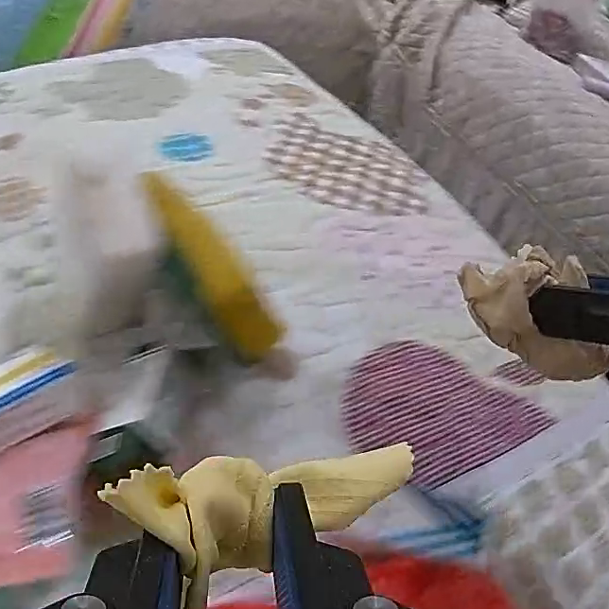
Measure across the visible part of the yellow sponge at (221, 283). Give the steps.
True size ~ 10.5 cm
Opposite edges: (150, 172), (267, 354)
Size in pixels = sqrt((267 - 150)**2 + (354 - 172)**2) = 216 px
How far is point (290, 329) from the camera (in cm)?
30.9
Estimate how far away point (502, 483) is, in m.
0.261
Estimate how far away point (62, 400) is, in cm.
23.5
